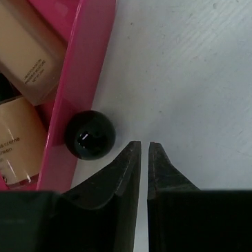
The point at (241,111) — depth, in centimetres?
15.7 cm
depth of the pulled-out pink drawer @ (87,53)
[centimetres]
15.0 cm
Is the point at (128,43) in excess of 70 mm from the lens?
Yes
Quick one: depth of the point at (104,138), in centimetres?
16.0 cm
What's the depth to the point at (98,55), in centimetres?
16.7 cm
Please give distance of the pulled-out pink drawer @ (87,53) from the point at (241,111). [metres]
0.096 m
